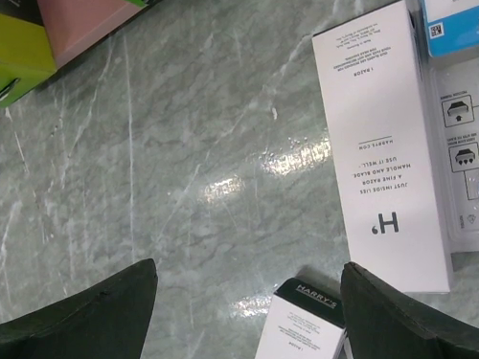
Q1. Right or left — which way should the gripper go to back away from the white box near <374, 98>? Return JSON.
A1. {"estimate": "left"}

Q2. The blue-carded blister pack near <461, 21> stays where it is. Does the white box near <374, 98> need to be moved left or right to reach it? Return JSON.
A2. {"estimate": "right"}

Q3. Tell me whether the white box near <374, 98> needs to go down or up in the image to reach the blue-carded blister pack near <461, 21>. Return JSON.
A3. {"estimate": "up"}

